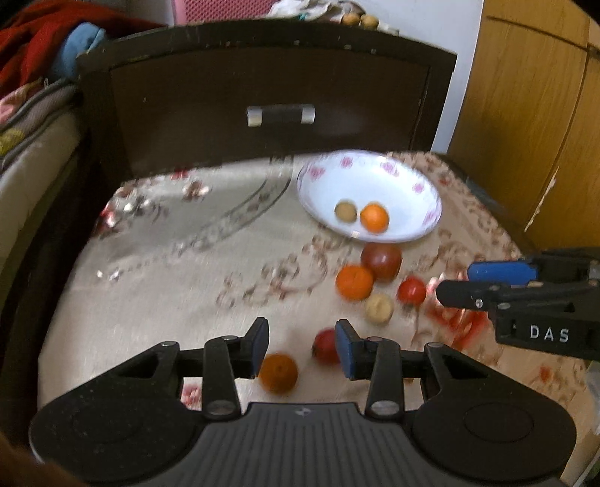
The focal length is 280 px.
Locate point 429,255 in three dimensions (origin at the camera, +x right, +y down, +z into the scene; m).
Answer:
(0.151, -0.005, 0.306)

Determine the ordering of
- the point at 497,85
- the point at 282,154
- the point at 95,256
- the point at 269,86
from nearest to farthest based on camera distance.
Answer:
the point at 95,256, the point at 269,86, the point at 282,154, the point at 497,85

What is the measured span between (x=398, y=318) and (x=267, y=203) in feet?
0.691

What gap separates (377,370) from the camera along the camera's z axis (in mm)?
79

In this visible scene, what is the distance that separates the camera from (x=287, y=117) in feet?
1.110

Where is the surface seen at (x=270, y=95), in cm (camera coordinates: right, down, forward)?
(-4.2, -21.9, 32.4)

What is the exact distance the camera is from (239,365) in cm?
10.1

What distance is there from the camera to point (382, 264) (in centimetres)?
25.7

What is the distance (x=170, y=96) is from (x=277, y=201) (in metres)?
0.205

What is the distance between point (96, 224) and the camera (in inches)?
11.68

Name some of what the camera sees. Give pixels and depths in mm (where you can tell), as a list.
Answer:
- dark wooden drawer cabinet [263,97]: 324 mm
- red tomato [411,290]: 248 mm
- wooden wardrobe [525,112]
- red fruit [325,345]: 210 mm
- orange [374,217]: 289 mm
- small brown fruit [345,211]: 309 mm

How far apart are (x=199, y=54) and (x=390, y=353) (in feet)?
1.194

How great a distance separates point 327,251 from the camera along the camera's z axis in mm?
305

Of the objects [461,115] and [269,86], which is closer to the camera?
[269,86]

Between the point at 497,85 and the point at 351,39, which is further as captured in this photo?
the point at 497,85

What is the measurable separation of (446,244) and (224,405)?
331 millimetres

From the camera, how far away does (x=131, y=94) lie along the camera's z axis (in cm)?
26.4

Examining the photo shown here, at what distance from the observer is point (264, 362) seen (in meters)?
0.198
